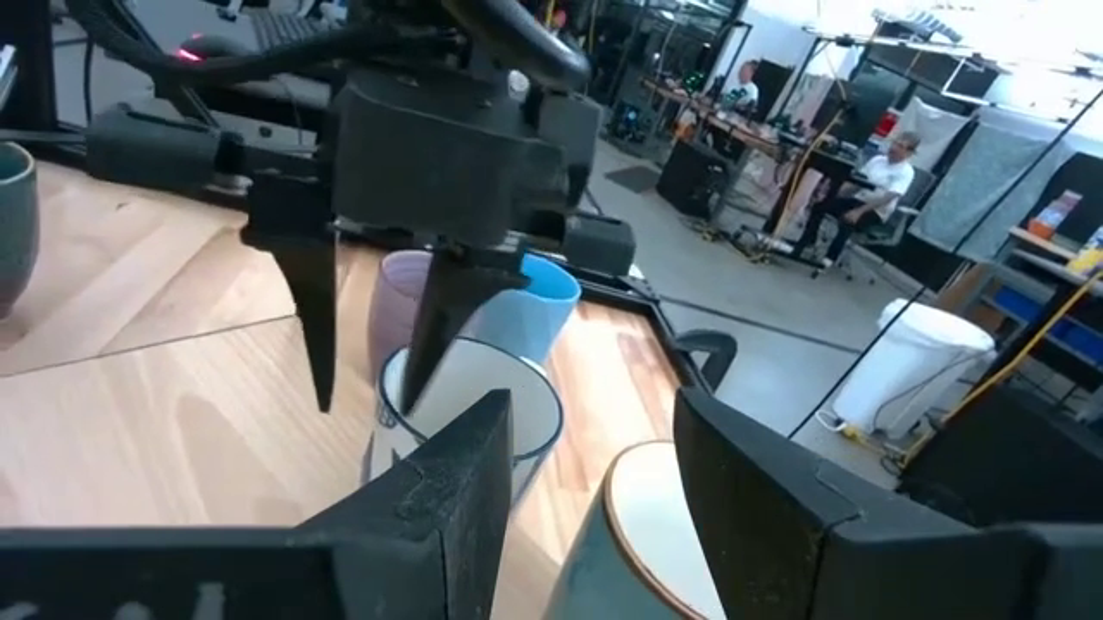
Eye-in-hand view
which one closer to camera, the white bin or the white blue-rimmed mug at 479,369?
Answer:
the white blue-rimmed mug
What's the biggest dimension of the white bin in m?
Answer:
about 0.666 m
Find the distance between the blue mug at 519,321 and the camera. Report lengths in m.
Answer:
about 0.508 m
